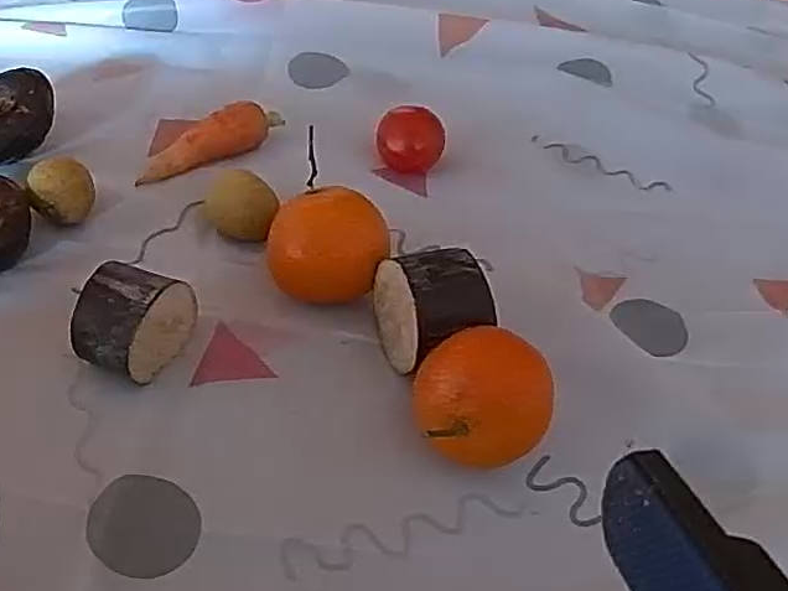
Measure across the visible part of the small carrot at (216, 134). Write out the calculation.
True size ≈ 5.5 cm
Endpoints: (151, 156), (275, 115)
Size in the image = sqrt((275 - 151)^2 + (156 - 115)^2) = 131 px
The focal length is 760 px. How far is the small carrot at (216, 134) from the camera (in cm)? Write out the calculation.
Distance from the camera = focal length * true size / size in the image = 760 * 5.5 / 131 = 31.9 cm
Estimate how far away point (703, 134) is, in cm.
33.6
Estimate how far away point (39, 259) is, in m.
0.27
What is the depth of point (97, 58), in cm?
37.8
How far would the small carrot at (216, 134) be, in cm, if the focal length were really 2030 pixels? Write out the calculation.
Distance from the camera = focal length * true size / size in the image = 2030 * 5.5 / 131 = 85.2 cm
